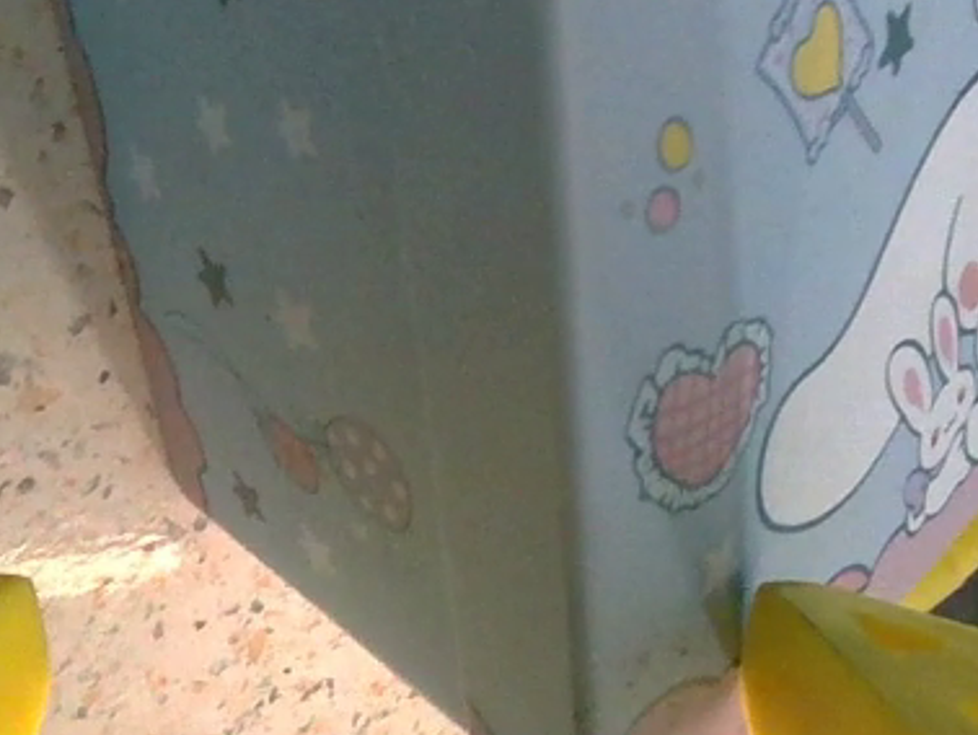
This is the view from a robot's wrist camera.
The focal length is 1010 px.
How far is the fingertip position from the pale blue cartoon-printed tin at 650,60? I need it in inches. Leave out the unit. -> 2.3
